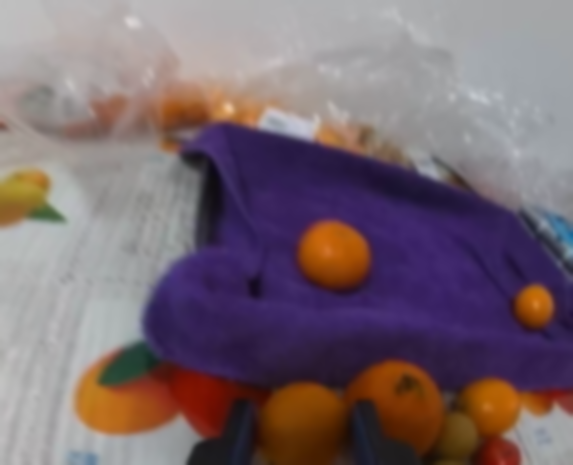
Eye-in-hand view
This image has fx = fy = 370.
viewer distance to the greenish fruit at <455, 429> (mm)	132
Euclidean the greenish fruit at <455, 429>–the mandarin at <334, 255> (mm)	106
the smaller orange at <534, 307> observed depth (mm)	234
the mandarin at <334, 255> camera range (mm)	195
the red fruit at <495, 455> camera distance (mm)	127
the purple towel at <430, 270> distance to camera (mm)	261
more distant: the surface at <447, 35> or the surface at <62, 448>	surface at <447, 35>
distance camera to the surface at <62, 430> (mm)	104
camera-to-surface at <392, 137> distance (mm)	407
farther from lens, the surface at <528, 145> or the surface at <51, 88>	surface at <528, 145>
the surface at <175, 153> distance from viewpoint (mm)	306
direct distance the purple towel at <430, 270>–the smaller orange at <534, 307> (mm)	89
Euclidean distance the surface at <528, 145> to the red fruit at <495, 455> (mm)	560
